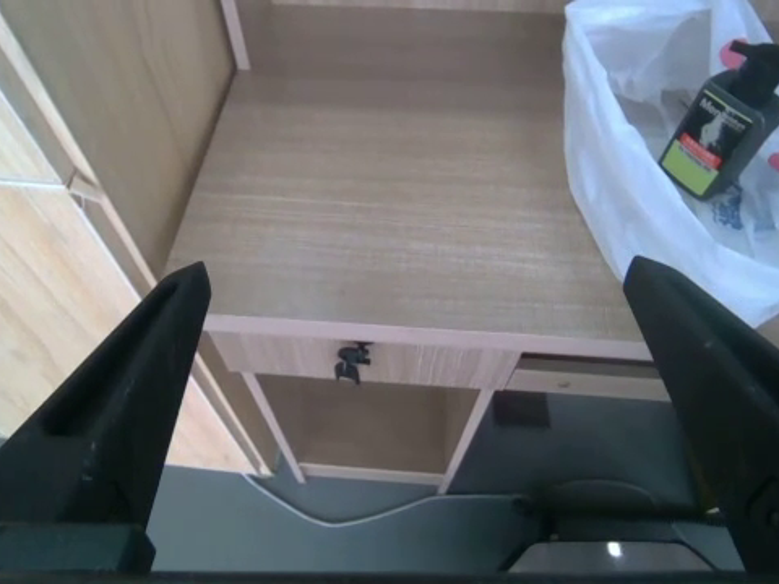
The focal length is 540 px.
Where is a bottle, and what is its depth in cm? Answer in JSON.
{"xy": [739, 107], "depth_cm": 42.0}
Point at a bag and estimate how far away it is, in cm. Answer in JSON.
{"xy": [752, 242], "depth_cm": 45.1}
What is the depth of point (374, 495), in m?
1.014
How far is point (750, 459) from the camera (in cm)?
8.7
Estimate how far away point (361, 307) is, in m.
0.424
